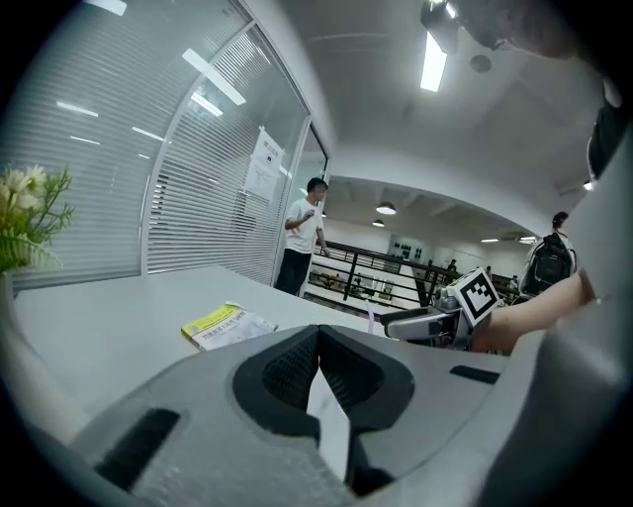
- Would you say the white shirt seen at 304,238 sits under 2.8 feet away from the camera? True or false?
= False.
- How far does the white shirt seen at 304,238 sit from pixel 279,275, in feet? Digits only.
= 1.8
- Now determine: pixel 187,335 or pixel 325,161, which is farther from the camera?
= pixel 325,161
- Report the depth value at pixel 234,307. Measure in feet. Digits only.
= 1.4
